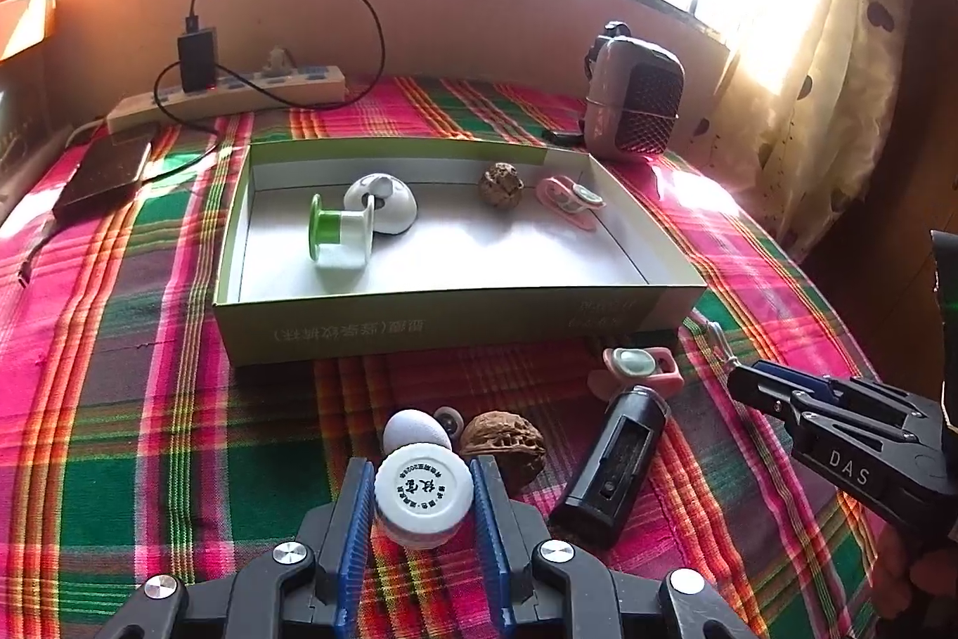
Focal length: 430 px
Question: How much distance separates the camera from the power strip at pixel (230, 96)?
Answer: 33.9 cm.

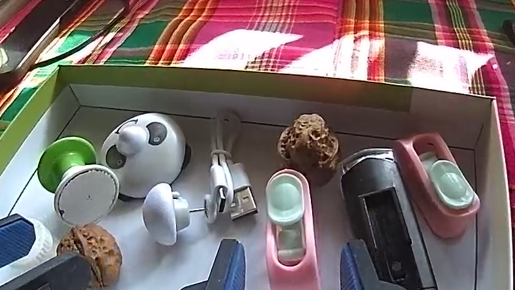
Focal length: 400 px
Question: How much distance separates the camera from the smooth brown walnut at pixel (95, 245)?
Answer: 14.7 cm.

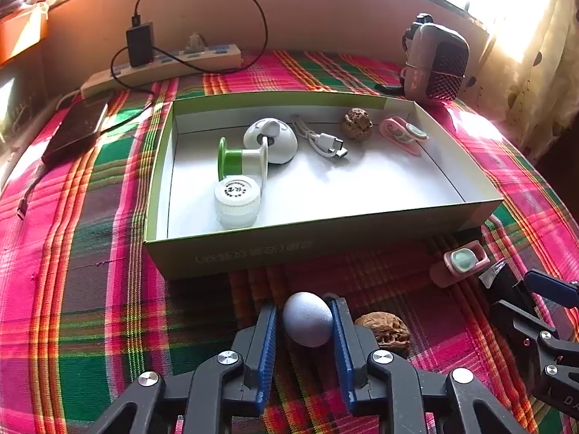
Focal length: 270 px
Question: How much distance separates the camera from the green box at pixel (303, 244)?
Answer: 13.2 cm.

